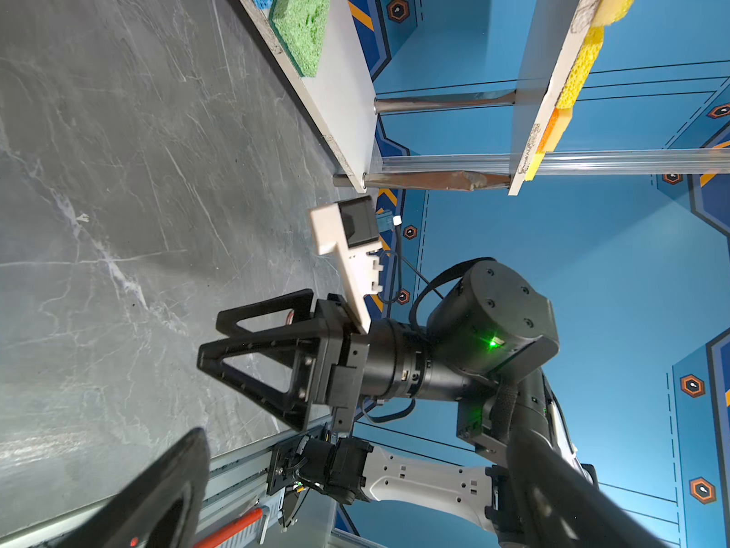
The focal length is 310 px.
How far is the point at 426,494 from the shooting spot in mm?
453

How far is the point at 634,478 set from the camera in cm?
69.3

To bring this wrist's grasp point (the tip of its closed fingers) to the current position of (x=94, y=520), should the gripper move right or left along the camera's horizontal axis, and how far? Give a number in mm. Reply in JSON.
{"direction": "left", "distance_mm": 51}

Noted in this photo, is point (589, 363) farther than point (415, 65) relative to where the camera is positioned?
Yes

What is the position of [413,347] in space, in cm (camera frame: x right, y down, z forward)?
(3.7, 5.3, 23.9)

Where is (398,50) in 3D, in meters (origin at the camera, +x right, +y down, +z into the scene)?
(0.073, -0.459, 0.668)

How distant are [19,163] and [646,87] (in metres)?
0.993

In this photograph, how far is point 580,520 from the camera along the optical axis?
0.223 feet

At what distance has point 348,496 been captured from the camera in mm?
499

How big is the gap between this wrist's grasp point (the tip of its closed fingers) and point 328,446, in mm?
528

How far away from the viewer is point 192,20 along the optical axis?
11.31 inches

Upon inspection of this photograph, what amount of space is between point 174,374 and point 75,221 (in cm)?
15.9

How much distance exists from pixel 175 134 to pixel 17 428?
0.237m

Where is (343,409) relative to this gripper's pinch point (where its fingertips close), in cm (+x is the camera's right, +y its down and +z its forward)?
(-1.2, 3.3, 10.6)

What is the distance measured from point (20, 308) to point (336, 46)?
451 millimetres

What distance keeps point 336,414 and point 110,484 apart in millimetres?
217

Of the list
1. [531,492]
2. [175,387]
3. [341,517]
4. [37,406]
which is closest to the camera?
[531,492]

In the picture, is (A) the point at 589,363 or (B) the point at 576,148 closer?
(A) the point at 589,363

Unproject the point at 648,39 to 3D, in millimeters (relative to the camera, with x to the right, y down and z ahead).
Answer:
(527, -407, 574)

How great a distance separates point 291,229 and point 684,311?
922 mm

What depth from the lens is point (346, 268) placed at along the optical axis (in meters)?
0.214

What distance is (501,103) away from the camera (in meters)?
0.573

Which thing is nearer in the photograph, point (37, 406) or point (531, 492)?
point (531, 492)

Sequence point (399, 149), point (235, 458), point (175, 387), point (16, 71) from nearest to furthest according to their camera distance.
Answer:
point (16, 71) < point (175, 387) < point (235, 458) < point (399, 149)

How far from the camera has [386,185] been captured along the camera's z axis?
1.953 ft

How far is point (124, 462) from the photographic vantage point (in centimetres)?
26.6

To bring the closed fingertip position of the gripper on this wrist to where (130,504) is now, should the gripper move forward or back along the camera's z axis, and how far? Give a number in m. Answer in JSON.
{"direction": "back", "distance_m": 0.031}
